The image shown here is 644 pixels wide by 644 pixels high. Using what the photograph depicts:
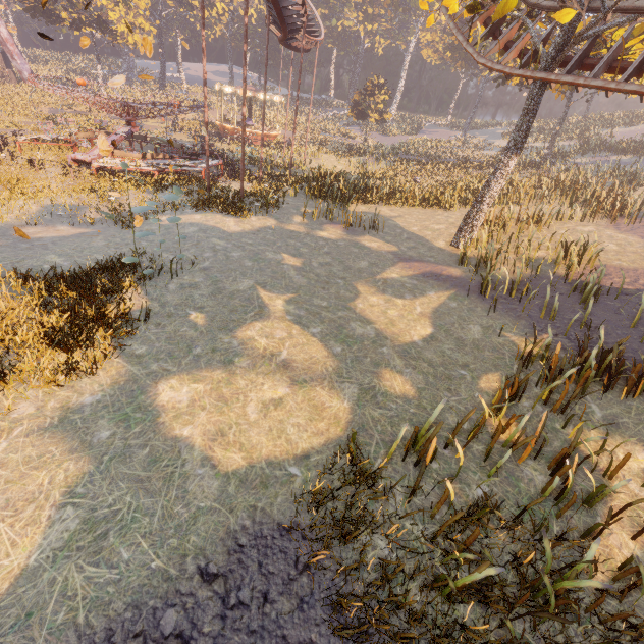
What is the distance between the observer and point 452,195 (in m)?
22.7

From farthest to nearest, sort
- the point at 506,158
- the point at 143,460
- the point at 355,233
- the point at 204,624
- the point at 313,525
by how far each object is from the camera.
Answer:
the point at 355,233, the point at 506,158, the point at 143,460, the point at 313,525, the point at 204,624

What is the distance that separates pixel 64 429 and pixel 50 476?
820mm

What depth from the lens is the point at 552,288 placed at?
37.1 ft

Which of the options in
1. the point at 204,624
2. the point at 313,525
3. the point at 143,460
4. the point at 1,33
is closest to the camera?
the point at 204,624

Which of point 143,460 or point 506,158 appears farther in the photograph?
point 506,158

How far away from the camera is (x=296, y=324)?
8.75 meters

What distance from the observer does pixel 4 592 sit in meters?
3.70

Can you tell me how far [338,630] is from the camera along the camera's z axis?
3882 mm

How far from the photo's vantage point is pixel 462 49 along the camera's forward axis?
148 feet

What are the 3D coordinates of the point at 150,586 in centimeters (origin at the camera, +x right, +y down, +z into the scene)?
(-206, 316, 393)

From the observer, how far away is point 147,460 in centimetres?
516

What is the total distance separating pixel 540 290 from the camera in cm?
1126

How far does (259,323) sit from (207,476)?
4162mm

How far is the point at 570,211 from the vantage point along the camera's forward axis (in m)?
17.4

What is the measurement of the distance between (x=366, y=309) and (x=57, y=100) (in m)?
54.5

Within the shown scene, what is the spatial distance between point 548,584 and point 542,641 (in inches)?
34.0

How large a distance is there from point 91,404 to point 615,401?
10.8 metres

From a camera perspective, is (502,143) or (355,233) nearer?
(355,233)

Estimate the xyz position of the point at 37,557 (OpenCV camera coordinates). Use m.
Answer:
(-3.45, 2.86, 3.99)

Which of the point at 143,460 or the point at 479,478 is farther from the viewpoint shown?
the point at 479,478

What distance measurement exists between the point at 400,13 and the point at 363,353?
74602 mm

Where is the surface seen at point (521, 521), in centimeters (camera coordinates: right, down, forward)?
(296, 296, 486)
